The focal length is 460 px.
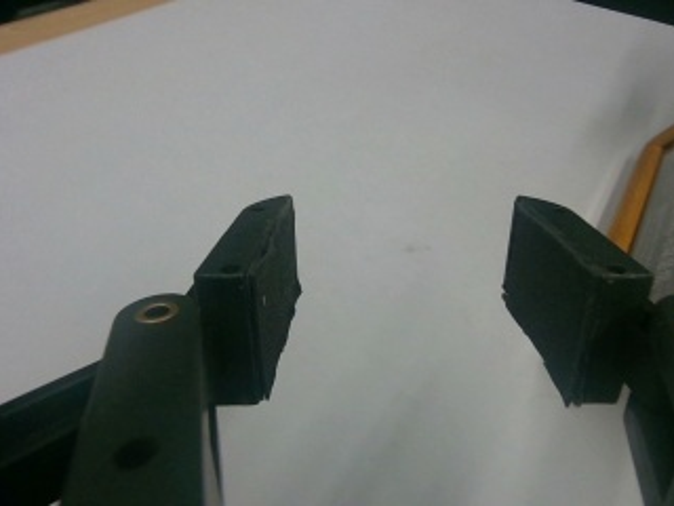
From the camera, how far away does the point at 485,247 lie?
0.704 feet

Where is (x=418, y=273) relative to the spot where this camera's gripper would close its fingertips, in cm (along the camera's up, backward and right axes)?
(-1.3, -9.5, 2.3)

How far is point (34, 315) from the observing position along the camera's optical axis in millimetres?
183

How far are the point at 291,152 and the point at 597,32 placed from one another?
349 millimetres

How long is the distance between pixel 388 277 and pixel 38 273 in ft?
0.475

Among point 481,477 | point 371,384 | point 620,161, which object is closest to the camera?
point 481,477

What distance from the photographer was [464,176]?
9.97 inches

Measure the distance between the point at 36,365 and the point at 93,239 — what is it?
63 mm

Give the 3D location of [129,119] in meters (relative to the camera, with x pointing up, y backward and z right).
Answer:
(0.079, -0.280, -0.122)

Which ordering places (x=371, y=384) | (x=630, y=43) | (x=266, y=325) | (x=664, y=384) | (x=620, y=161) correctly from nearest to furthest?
(x=664, y=384) < (x=266, y=325) < (x=371, y=384) < (x=620, y=161) < (x=630, y=43)

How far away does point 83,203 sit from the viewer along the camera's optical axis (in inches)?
8.96

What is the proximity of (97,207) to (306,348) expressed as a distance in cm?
12.7

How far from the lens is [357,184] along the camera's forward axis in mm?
244

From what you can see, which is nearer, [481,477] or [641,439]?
[641,439]

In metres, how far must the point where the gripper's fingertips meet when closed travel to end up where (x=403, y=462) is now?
0.083

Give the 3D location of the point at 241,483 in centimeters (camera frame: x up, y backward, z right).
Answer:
(-7.1, -14.2, -2.9)

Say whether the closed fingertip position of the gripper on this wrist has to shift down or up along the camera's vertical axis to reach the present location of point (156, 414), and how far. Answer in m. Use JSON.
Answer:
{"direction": "down", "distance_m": 0.024}

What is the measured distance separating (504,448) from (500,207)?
0.127 m

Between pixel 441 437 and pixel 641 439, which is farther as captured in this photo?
pixel 441 437

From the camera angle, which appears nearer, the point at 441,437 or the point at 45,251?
the point at 441,437

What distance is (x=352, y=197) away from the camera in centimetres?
23.8

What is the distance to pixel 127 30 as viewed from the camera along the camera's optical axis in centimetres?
36.8

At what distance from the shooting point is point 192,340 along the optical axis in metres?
0.071

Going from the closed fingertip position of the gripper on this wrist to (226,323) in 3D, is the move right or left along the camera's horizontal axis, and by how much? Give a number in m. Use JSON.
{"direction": "left", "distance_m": 0.033}

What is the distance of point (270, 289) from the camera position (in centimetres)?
9.0

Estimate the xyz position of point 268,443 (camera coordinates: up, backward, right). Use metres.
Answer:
(-0.062, -0.150, -0.022)

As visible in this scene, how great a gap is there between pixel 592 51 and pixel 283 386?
0.398 meters
